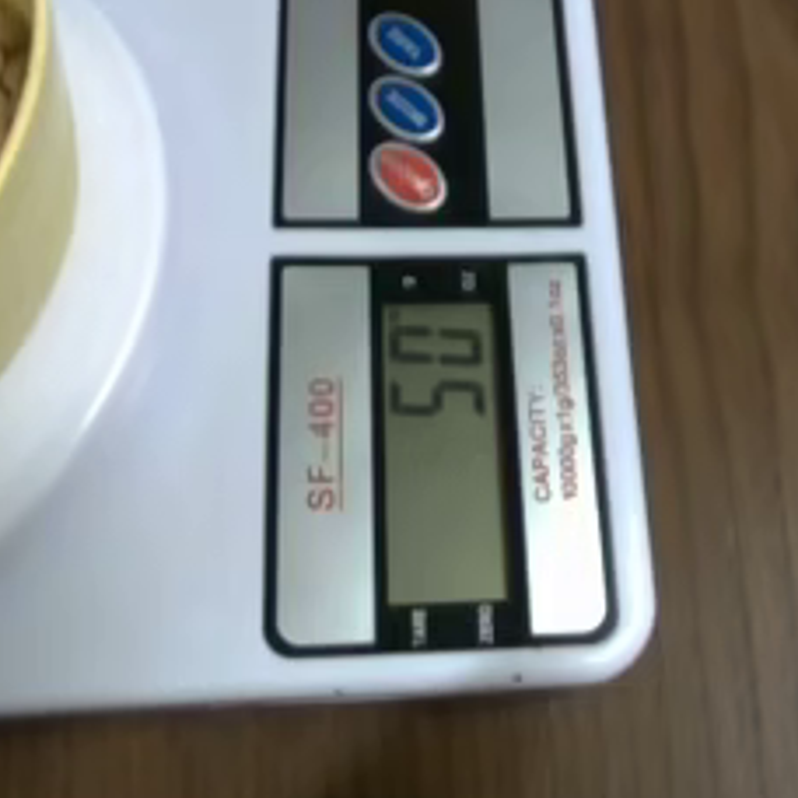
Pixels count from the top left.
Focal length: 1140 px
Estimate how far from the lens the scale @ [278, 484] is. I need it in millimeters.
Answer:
186 millimeters.
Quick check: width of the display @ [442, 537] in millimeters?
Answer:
19 millimeters.
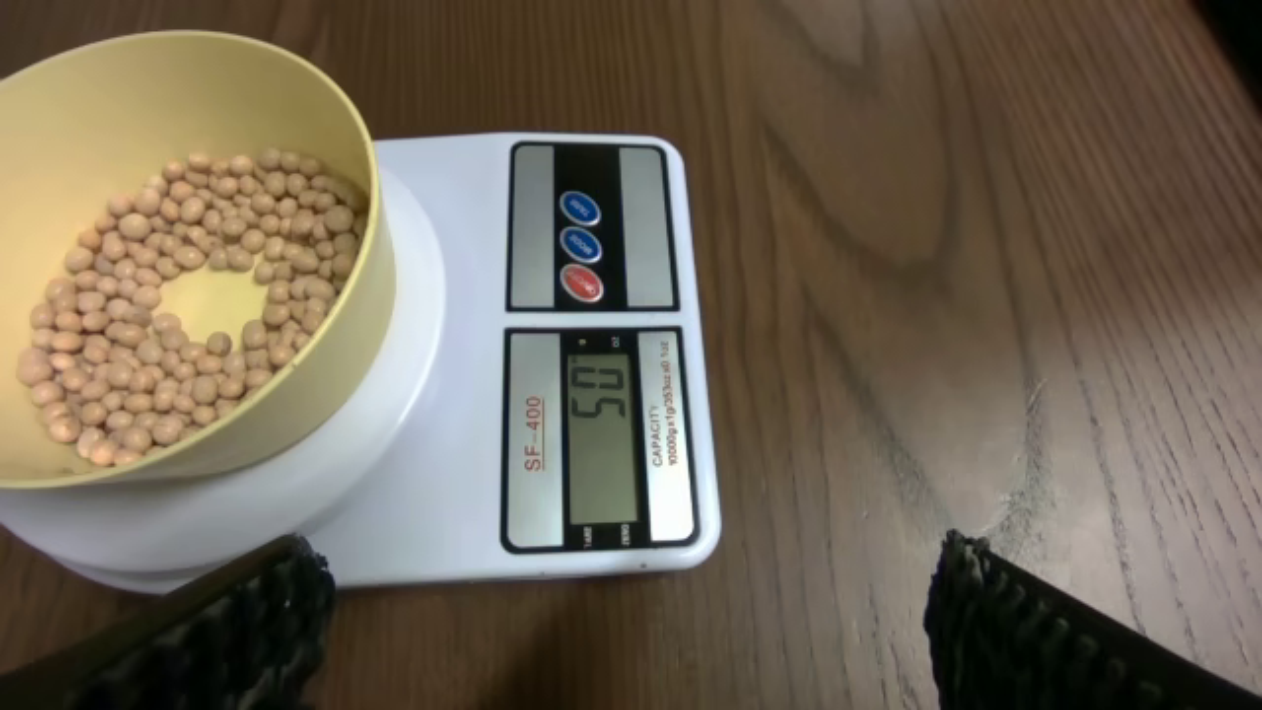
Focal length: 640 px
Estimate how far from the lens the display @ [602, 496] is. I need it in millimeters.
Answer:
184 millimeters.
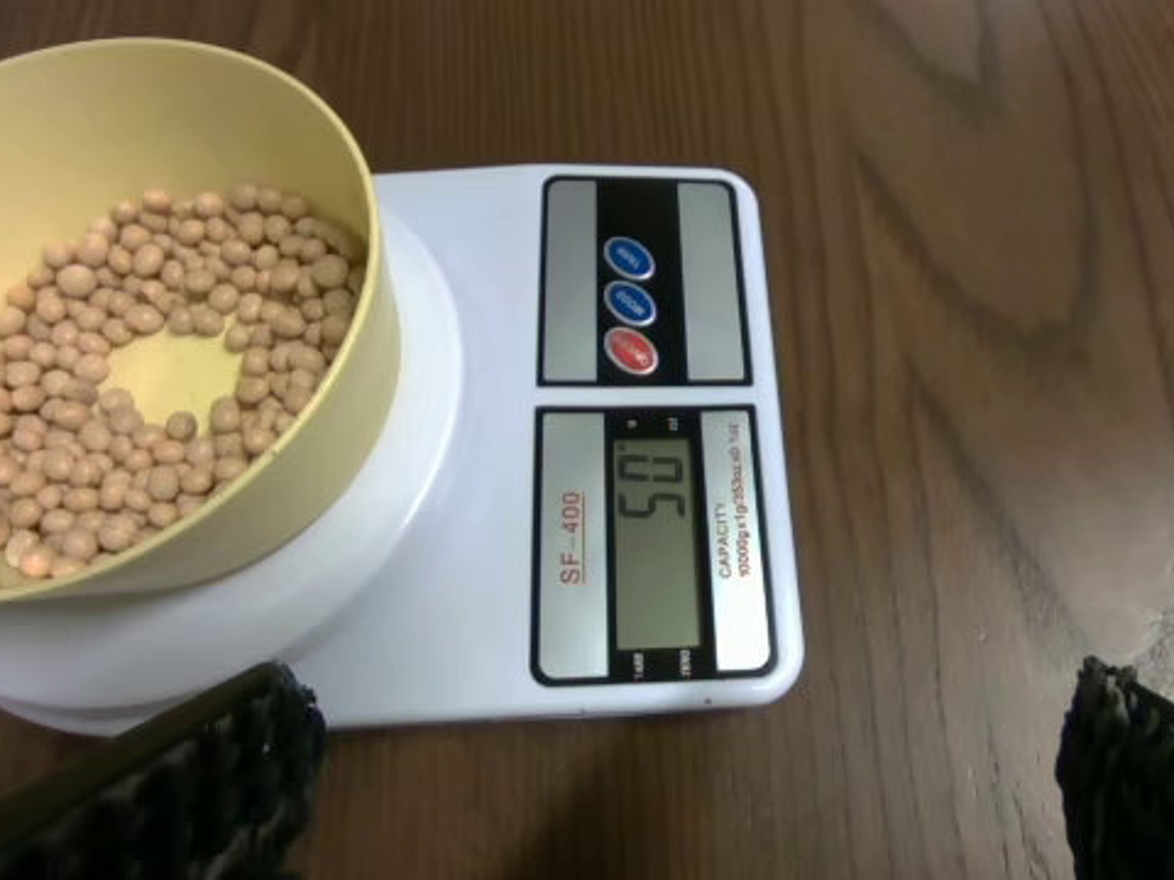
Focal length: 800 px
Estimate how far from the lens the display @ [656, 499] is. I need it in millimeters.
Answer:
195 millimeters.
